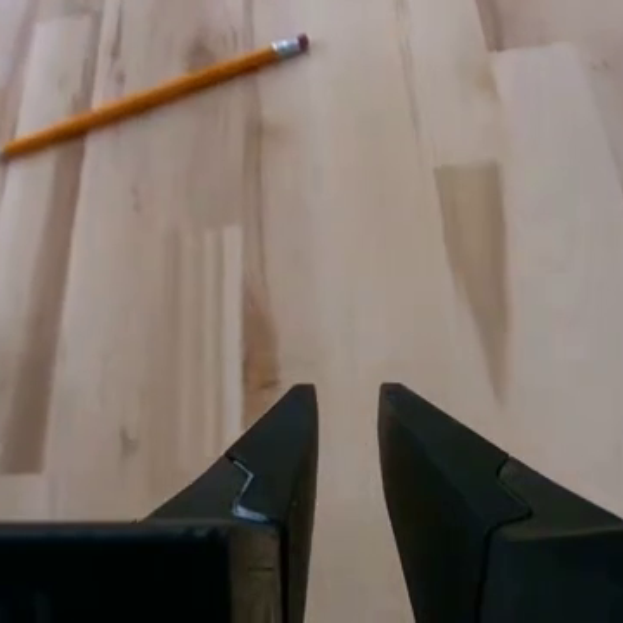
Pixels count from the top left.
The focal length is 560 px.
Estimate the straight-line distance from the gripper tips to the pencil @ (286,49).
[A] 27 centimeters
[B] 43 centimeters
A
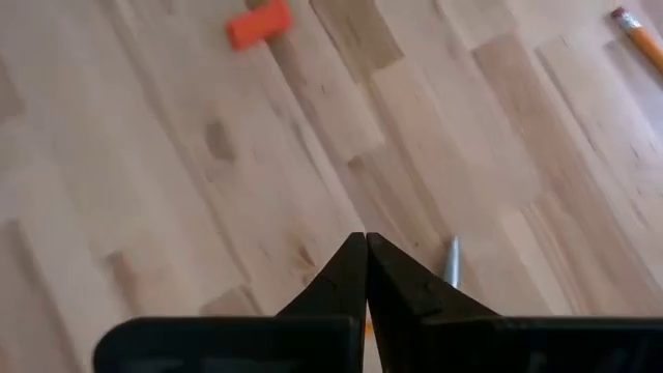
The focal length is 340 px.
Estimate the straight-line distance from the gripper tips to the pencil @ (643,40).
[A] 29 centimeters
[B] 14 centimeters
A
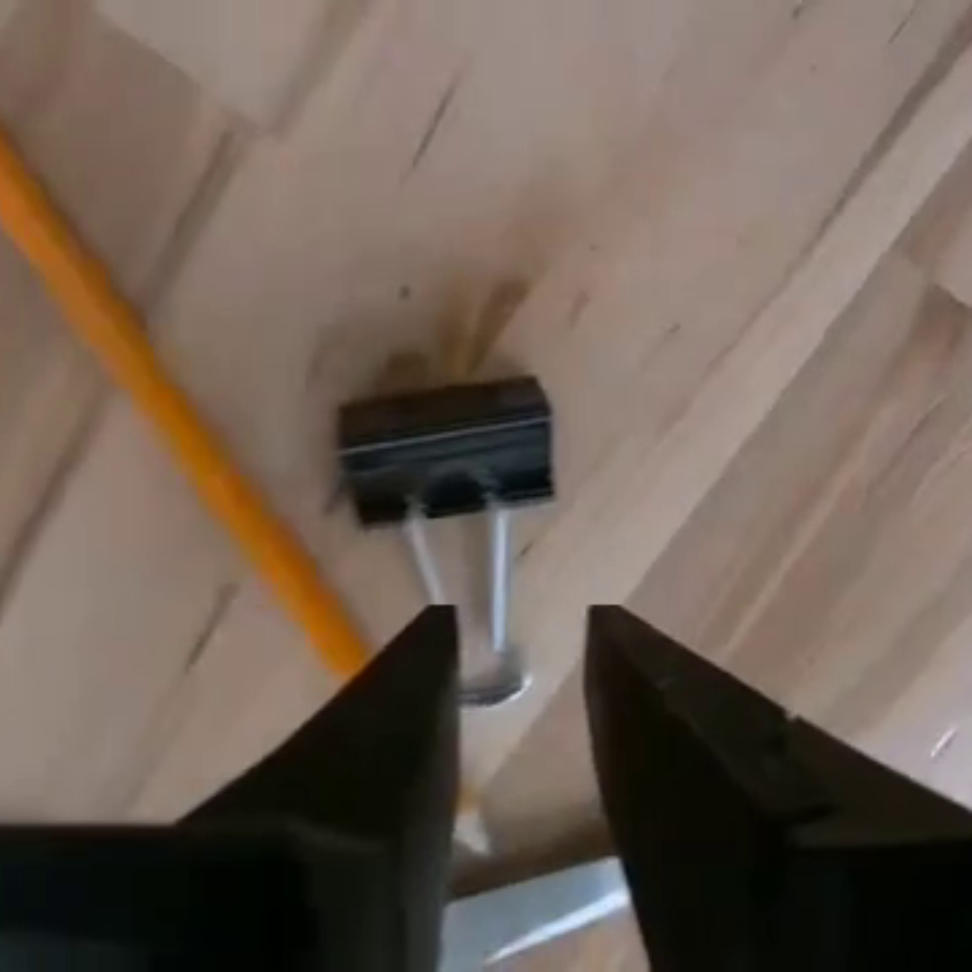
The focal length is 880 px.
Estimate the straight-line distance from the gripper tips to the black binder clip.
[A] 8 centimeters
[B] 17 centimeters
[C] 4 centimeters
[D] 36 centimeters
C
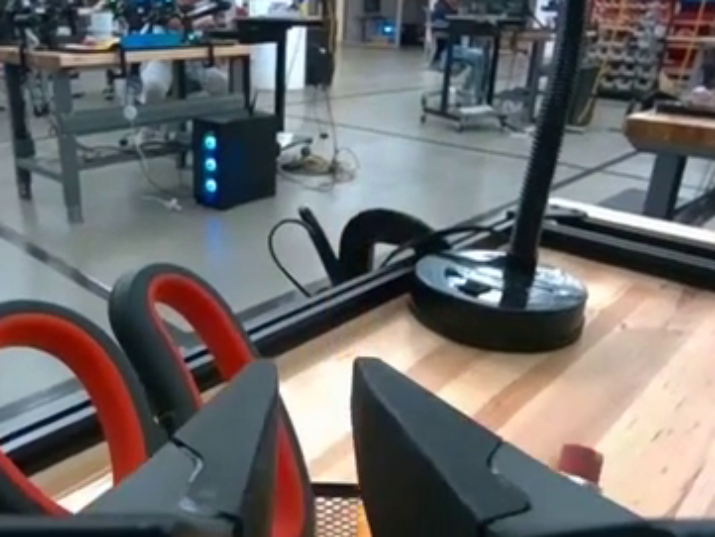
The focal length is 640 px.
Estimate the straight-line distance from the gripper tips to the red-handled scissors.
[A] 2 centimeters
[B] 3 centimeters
B
